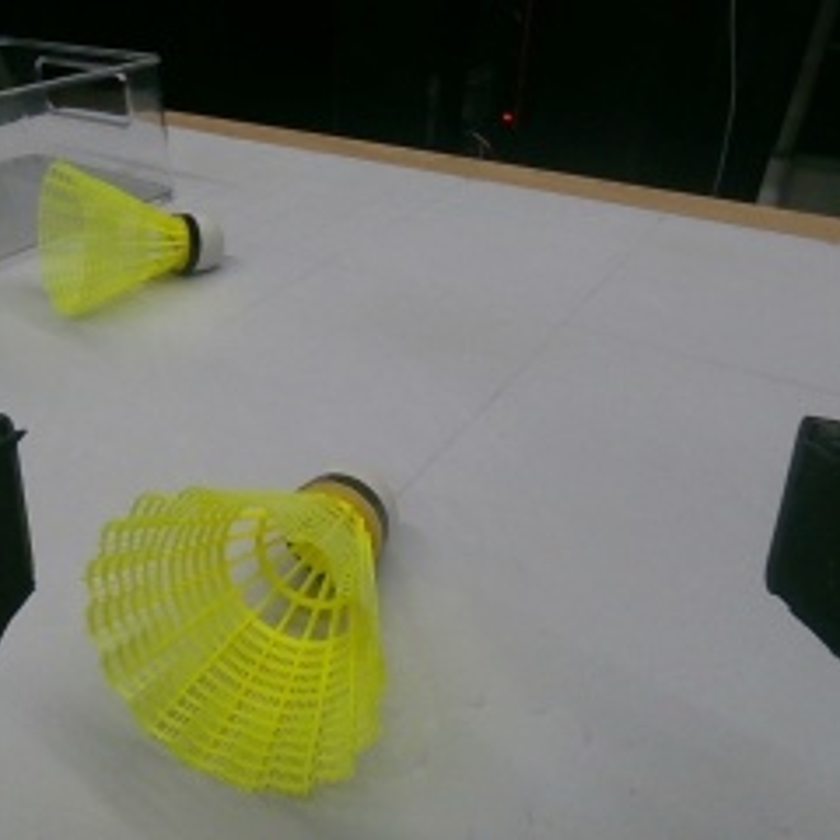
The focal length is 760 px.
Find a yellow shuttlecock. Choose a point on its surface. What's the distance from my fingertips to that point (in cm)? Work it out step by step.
Where the fingertips would meet: at (395, 464), depth ~ 11.2 cm
Yellow shuttlecock: at (117, 243), depth ~ 32.0 cm
Ahead = object depth - fingertip depth = 32.0 - 11.2 = 20.8 cm
Right of the fingertips ~ -10.0 cm
Down from the fingertips ~ -8.1 cm
Total distance = sqrt(ahead**2 + right**2 + down**2) = sqrt(20.8**2 + (-10.0)**2 + (-8.1)**2) = 24.5 cm
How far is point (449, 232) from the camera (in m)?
0.395
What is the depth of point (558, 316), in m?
0.316
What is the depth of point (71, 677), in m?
0.177
